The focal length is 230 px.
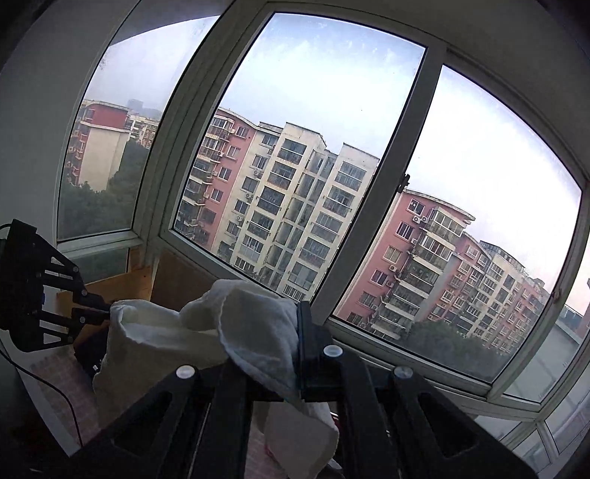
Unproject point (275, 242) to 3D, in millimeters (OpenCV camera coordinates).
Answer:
(-56, 8, 670)

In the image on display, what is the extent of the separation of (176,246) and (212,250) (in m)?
0.130

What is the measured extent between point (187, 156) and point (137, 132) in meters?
0.206

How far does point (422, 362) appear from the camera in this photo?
0.575 metres

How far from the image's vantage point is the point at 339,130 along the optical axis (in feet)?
1.907

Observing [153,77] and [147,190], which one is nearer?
[153,77]

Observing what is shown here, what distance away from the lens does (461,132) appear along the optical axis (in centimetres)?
48.6

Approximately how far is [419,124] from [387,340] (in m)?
0.647

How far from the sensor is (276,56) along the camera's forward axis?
1.877 feet

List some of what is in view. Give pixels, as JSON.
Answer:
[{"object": "window", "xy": [331, 147]}]

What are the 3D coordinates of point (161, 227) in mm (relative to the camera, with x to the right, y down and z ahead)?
(-469, -44, 709)

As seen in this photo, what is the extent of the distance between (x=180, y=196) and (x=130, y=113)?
345 millimetres

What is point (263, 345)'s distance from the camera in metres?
0.081

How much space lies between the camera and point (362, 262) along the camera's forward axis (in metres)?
0.620

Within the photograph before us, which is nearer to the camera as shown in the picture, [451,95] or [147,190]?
[451,95]

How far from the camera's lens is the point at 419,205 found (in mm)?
560

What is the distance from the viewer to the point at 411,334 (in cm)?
61.4
